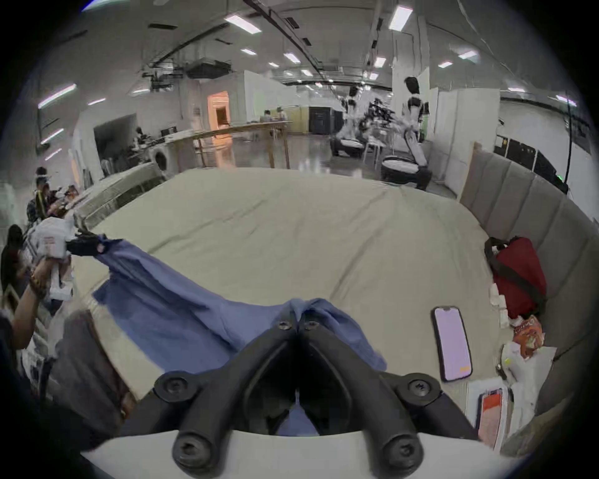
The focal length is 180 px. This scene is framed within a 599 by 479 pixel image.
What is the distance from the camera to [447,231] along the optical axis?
497mm

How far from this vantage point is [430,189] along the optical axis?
83.84 inches

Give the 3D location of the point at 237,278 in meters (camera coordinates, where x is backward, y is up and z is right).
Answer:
(-0.363, -0.085, -0.135)

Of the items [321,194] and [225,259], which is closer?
[225,259]

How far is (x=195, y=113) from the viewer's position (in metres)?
5.453

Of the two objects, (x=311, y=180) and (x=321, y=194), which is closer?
(x=321, y=194)

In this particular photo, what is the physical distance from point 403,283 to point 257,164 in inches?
135.45

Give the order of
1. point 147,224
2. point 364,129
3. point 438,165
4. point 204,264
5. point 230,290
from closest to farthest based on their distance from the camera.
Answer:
1. point 230,290
2. point 204,264
3. point 147,224
4. point 438,165
5. point 364,129

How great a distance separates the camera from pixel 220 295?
1.074ft

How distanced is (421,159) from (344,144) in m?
1.746

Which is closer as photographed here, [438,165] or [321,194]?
[321,194]

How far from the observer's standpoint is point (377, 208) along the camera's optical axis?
2.059 feet

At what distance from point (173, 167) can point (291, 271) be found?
289.6cm

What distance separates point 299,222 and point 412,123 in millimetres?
2108

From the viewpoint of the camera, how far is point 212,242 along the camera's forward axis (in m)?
0.464

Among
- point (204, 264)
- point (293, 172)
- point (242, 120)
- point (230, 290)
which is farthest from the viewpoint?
point (242, 120)

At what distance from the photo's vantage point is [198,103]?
5291 mm

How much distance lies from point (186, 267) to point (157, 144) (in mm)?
2944

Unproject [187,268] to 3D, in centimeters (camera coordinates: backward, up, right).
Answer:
(-38.2, -7.1, -28.0)

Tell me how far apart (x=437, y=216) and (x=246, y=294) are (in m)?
0.749

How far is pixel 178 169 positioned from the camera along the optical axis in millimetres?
2187

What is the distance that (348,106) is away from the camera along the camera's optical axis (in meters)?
2.690

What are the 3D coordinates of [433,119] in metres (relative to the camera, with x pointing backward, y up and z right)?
(-2.408, 2.512, 2.784)
